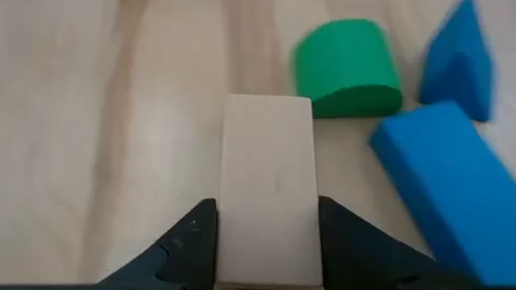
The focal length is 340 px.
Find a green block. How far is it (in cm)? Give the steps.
Pixel: (347, 69)
Endpoints: (341, 20), (350, 117)
Size in pixels = √((350 - 341)² + (117 - 20)²) = 97 px
Actual size ≈ 3.2 cm
Distance = focal length × actual size / size in pixels = 340 × 3.2 / 97 = 11.2 cm
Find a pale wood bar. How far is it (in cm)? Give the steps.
Pixel: (269, 189)
Endpoints: (269, 95), (269, 286)
Size in pixels = 286 - 95 = 191 px
Actual size ≈ 5.6 cm
Distance = focal length × actual size / size in pixels = 340 × 5.6 / 191 = 10.0 cm
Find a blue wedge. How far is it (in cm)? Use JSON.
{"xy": [459, 60], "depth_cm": 10.2}
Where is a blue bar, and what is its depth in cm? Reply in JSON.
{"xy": [467, 203], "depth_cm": 8.8}
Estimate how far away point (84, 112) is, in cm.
11.3
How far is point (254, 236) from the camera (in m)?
0.091
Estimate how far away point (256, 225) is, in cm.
9.2
